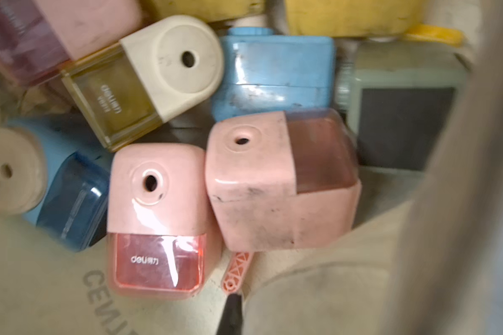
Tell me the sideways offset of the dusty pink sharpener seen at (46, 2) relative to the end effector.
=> Left 9.0 centimetres
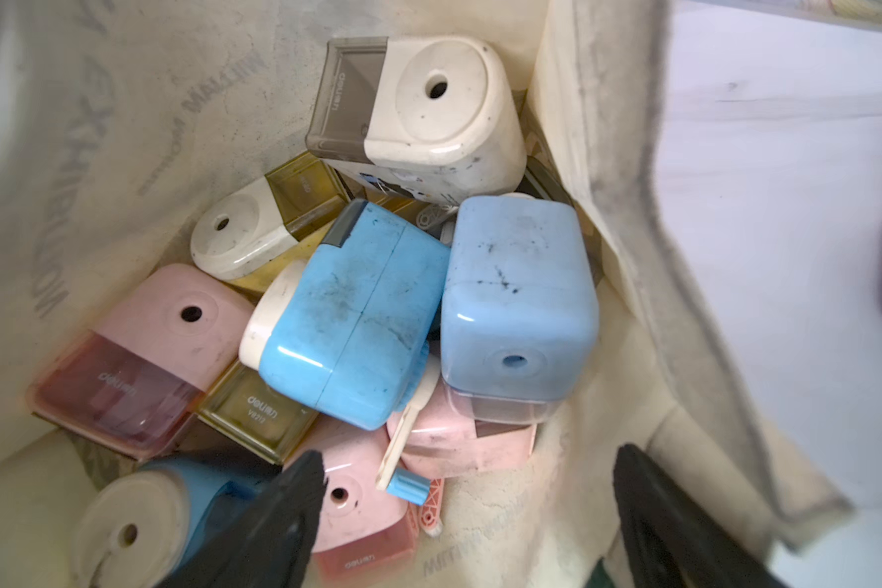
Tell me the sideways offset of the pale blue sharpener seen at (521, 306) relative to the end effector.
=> Right 1.6 centimetres
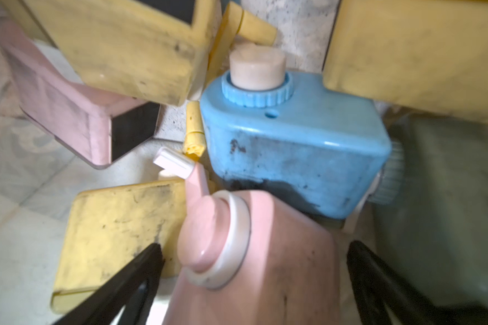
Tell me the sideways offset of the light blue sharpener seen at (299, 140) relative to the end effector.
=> Right 1.7 centimetres
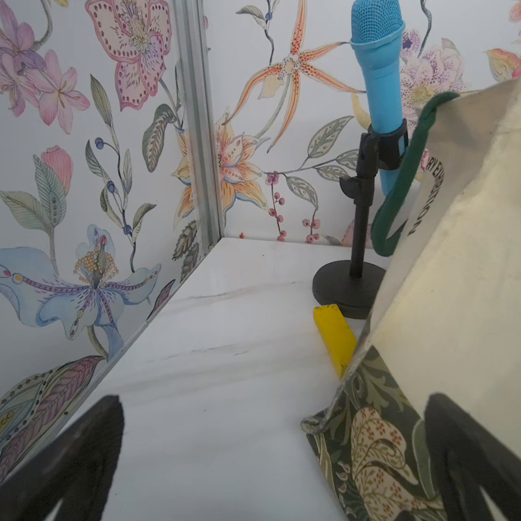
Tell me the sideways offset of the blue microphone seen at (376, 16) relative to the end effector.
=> Right 9.0 centimetres
